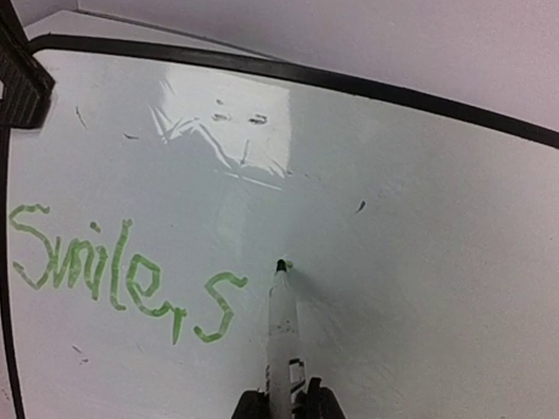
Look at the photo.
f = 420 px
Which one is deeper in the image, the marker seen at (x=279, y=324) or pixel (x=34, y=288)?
Pixel (x=34, y=288)
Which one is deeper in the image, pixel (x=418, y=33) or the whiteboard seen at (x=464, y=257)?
Pixel (x=418, y=33)
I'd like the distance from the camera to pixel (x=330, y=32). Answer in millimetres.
582 millimetres
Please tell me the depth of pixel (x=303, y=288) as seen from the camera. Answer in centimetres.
13.8 centimetres
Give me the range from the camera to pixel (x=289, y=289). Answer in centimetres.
13.4 centimetres
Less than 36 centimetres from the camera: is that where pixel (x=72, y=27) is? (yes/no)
No
